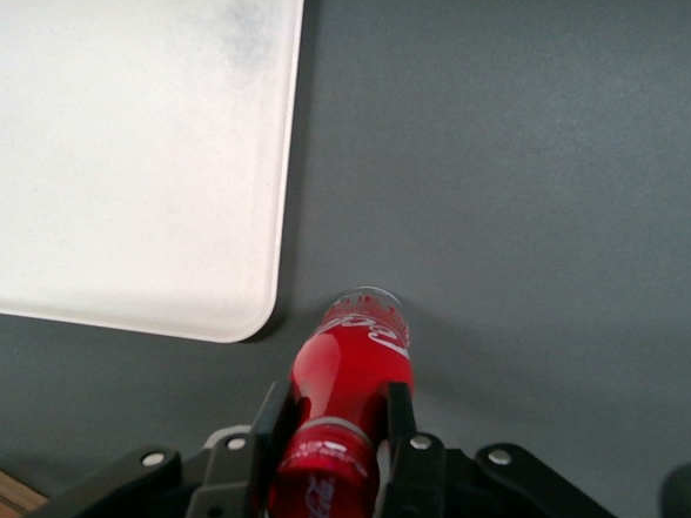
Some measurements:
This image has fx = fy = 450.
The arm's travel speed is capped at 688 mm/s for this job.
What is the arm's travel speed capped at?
The arm's travel speed is capped at 688 mm/s.

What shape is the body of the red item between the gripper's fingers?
Cylindrical

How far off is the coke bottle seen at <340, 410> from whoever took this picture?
13.4 cm

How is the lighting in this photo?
Dim and soft, with faint shadows

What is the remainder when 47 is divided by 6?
The remainder is 5

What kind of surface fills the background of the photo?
A plain dark grey surface

